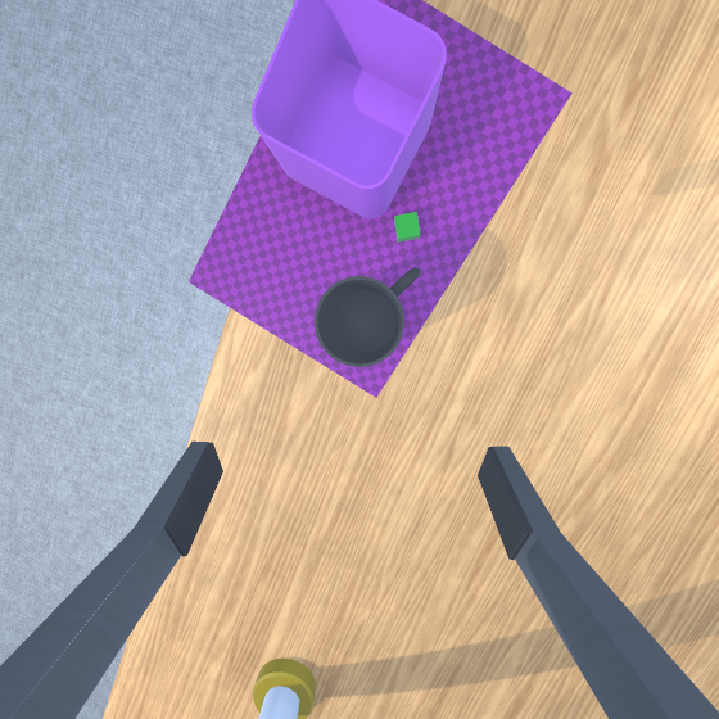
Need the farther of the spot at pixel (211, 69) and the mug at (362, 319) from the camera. spot at pixel (211, 69)
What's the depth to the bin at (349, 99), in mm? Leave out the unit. 337
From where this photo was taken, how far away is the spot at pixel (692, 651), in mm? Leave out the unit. 395
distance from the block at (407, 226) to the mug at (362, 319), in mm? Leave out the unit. 115
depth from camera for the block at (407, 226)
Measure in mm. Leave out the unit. 338
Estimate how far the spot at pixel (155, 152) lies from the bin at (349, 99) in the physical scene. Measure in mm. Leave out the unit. 1127
